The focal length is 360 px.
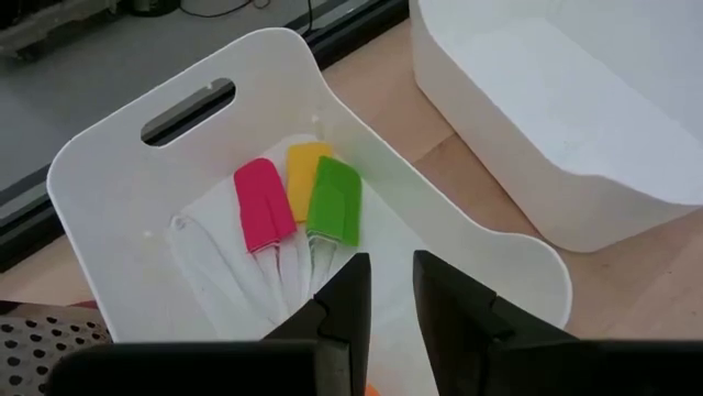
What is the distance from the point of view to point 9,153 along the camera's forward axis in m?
1.400

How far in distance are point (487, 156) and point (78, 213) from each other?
215 millimetres

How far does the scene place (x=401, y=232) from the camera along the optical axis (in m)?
0.209

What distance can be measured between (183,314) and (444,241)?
143 mm

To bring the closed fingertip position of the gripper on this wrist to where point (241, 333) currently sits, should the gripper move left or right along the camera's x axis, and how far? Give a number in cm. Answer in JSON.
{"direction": "left", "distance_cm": 7.1}

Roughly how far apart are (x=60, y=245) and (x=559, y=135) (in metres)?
0.335

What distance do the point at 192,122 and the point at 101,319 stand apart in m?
0.116

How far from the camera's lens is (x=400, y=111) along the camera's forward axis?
10.04 inches

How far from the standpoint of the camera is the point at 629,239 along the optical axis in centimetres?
19.7

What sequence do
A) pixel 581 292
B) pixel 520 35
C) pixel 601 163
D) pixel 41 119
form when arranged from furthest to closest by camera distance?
pixel 41 119
pixel 520 35
pixel 601 163
pixel 581 292

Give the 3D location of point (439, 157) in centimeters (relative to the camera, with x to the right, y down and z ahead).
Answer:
(5.6, -2.9, 23.4)

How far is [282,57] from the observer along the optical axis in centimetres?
19.8

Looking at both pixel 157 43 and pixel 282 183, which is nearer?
pixel 282 183

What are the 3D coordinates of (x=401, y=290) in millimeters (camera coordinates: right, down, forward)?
(26, 49, 195)

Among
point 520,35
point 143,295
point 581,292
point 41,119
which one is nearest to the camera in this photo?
point 143,295

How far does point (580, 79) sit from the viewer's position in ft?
0.820

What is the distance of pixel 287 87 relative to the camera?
8.38 inches

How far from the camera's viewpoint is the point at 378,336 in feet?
0.610

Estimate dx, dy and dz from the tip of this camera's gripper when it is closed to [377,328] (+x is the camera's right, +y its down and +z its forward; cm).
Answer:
(0.2, 4.8, 7.8)

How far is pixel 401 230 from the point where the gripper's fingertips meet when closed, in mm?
102

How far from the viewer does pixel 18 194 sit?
1.306 metres

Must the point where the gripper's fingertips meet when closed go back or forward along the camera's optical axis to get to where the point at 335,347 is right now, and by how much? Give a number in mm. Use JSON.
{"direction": "back", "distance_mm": 58}

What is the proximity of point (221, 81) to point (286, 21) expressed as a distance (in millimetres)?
1553

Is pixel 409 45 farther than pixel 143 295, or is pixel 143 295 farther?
pixel 409 45

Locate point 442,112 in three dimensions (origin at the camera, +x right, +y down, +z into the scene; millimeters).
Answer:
(60, -61, 246)

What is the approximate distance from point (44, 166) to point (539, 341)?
5.859 ft

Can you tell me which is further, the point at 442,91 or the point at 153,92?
the point at 442,91
